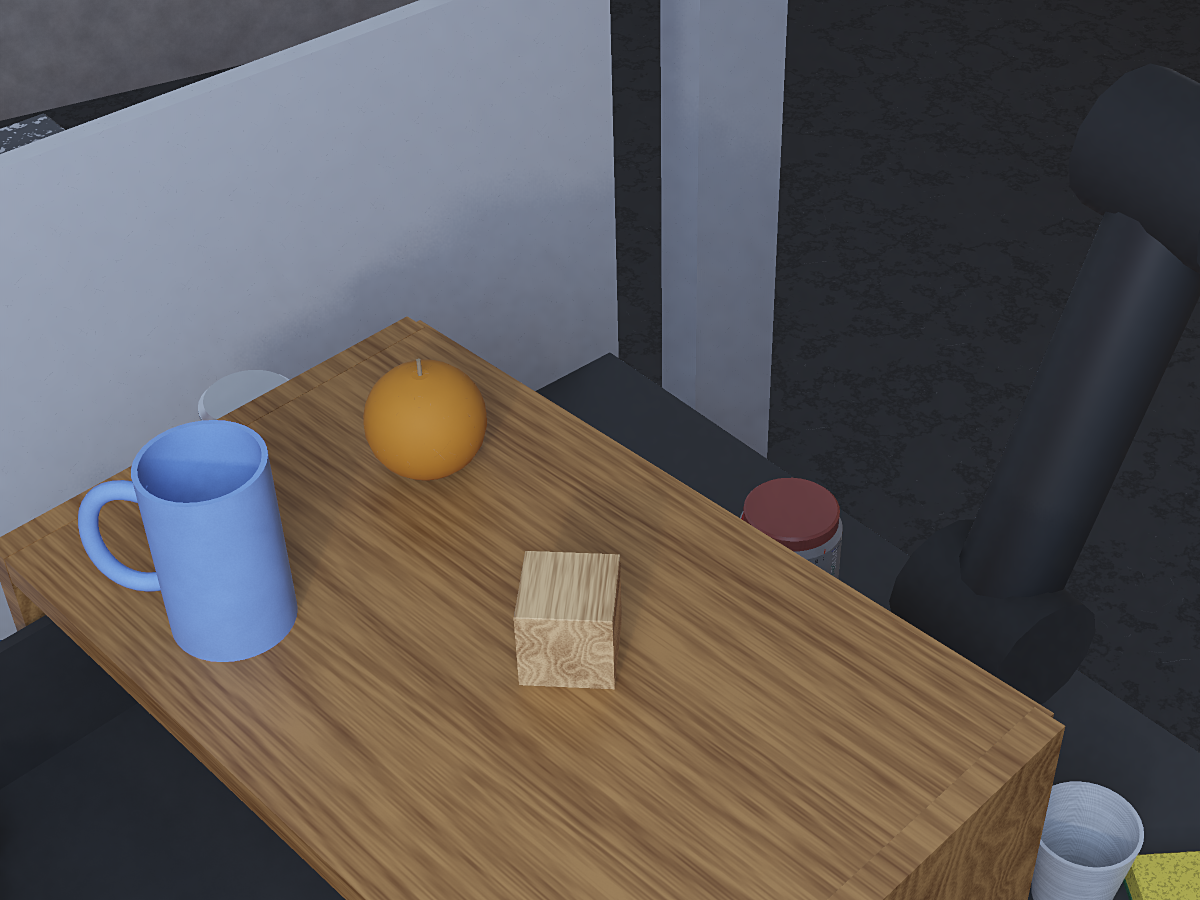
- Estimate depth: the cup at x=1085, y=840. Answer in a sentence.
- The cup at x=1085, y=840 has a depth from the camera of 1280 millimetres.
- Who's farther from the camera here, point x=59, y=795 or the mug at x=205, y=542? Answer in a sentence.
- Of point x=59, y=795 and the mug at x=205, y=542, the one with the larger depth is point x=59, y=795.
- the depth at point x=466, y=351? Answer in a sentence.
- Measured from the camera, point x=466, y=351 is 1089 millimetres away.
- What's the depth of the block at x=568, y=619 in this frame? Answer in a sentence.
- The camera's distance to the block at x=568, y=619 comes out to 835 millimetres.
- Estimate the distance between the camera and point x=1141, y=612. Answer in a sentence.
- In camera coordinates, point x=1141, y=612 has a depth of 2751 millimetres.
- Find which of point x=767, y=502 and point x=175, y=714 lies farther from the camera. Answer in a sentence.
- Between point x=767, y=502 and point x=175, y=714, the greater distance from the camera belongs to point x=767, y=502.
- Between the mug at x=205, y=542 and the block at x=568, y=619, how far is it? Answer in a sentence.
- The Euclidean distance from the block at x=568, y=619 to the mug at x=205, y=542 measures 179 millimetres.
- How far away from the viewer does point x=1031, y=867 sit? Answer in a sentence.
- By my estimate, point x=1031, y=867 is 904 millimetres from the camera.
